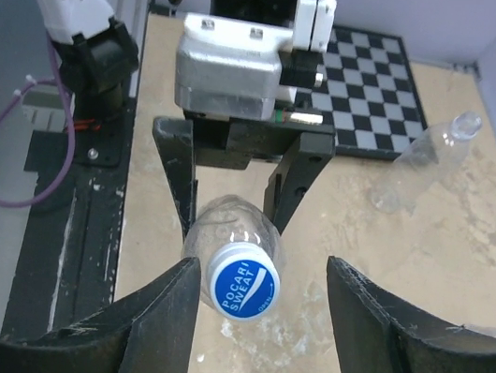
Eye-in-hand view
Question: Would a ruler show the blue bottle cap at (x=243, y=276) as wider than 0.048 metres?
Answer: no

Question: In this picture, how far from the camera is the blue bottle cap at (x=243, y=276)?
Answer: 0.150 metres

